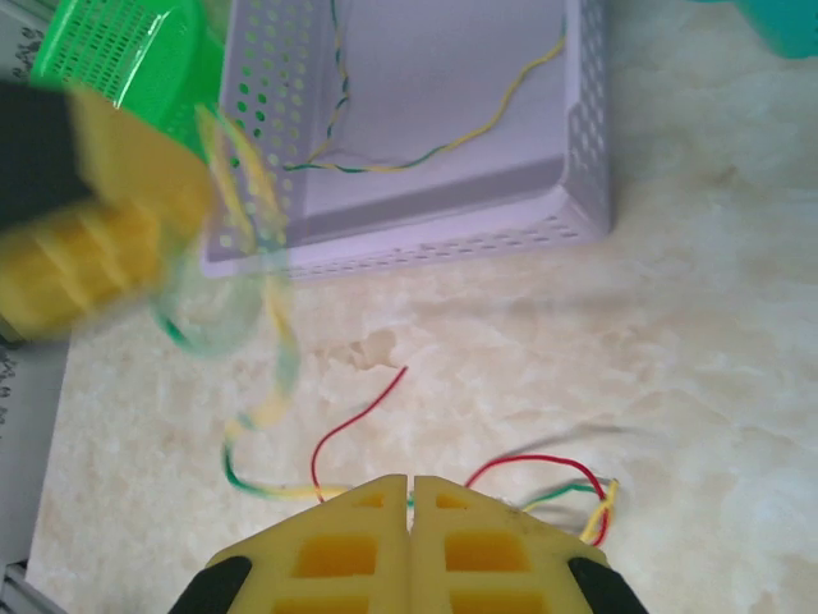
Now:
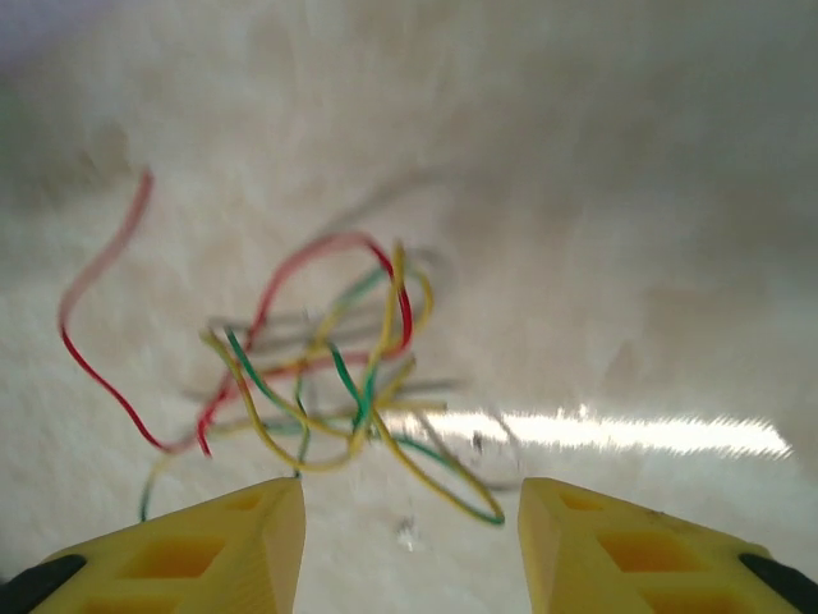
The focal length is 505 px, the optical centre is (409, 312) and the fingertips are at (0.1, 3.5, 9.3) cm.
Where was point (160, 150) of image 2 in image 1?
[419, 357]
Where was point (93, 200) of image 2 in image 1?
[351, 374]
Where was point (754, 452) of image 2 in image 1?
out of view
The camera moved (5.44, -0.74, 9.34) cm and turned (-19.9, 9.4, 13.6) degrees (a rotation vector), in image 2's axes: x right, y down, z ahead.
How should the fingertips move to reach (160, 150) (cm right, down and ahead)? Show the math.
Same point in image 1: (419, 357)
Lens distortion: small
With the camera's turn undone = (419, 357) rotated by (19.9, -9.4, -13.6) degrees = (324, 186)
Shift in x = 324 - 160 = 164 px
Pixels from centre = 324 - 409 = -85 px
Depth = (focal length * move right - pixels from centre * move ahead) / shift = (505 * 5.44 - (-85) * 9.34) / 164 = (2747.2 - (-793.9)) / 164 = 3541.1 / 164 = 21.6 cm
Right of the camera: about -10.8 cm
Down from the camera: about -7.0 cm
Offset = (right, down, depth) - fingertips = (-10.8, -7.0, 21.6) - (0.1, 3.5, 9.3) = (-10.9, -10.5, 12.3) cm
Between the fingers? no
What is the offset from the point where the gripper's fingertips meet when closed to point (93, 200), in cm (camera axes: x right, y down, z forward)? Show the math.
Same point in image 1: (351, 374)
Lens distortion: small
With the camera's turn undone = (351, 374) rotated by (19.9, -9.4, -13.6) degrees = (259, 220)
Shift in x = 259 - 93 = 166 px
Pixels from centre = 259 - 409 = -150 px
Depth = (focal length * move right - pixels from centre * move ahead) / shift = (505 * 5.44 - (-150) * 9.34) / 166 = (2747.2 - (-1401)) / 166 = 4148.2 / 166 = 25.0 cm
Right of the camera: about -15.8 cm
Down from the camera: about -5.6 cm
Offset = (right, down, depth) - fingertips = (-15.8, -5.6, 25.0) - (0.1, 3.5, 9.3) = (-15.9, -9.1, 15.7) cm
Between the fingers? no
